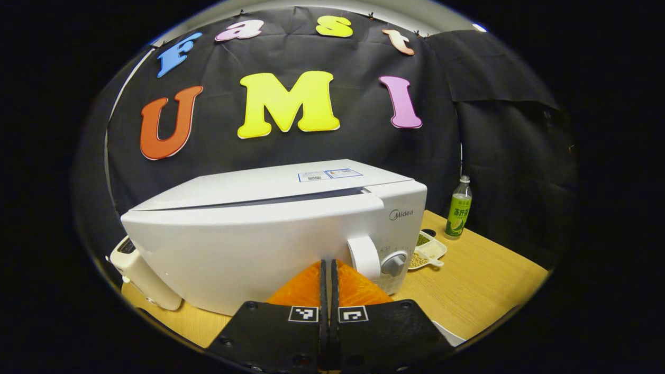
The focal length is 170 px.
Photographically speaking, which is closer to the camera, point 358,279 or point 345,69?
point 358,279

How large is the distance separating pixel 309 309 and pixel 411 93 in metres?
0.846

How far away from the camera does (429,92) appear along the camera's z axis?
0.587 m

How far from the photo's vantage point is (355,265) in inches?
5.04

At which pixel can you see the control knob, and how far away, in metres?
[393, 264], 0.186 metres

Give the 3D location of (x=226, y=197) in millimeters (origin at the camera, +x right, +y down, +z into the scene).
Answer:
(-117, 12, 159)

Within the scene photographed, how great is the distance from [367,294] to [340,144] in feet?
1.842

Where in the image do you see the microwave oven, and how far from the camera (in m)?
[271, 229], 0.124 m

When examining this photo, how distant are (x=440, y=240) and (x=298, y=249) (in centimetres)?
44.6

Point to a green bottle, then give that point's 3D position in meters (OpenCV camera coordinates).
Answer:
(458,208), at (0.337, 0.062, 0.356)

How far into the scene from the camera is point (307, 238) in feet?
0.441

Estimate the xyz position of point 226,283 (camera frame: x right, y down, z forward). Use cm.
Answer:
(-11.5, 11.8, 12.7)

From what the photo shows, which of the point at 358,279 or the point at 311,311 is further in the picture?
the point at 358,279

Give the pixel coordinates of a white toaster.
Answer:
(141, 279)

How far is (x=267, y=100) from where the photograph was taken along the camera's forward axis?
0.478 meters

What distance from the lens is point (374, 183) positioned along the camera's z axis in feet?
0.614

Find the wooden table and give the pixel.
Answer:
(472, 276)

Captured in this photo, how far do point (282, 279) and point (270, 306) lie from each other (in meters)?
0.087

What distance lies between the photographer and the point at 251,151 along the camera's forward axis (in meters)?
0.495

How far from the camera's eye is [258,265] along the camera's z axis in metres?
0.130

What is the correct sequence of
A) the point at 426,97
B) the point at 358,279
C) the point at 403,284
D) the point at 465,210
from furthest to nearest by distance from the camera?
the point at 426,97 → the point at 465,210 → the point at 403,284 → the point at 358,279

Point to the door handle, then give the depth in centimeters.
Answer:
(364, 256), 13.3 centimeters

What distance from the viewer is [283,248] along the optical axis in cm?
13.1
